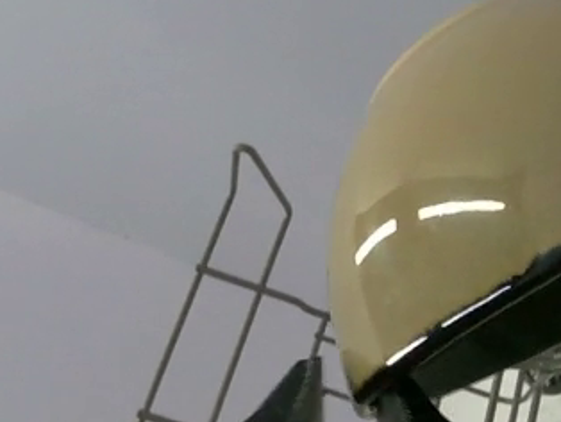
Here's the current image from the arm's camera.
distance camera to the spot at pixel (86, 274) ... 30 inches
distance camera to the spot at pixel (133, 372) ... 29 inches
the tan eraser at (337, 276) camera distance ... Not found
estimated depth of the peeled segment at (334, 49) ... Not in frame
beige bowl (x, y) ... (554, 160)
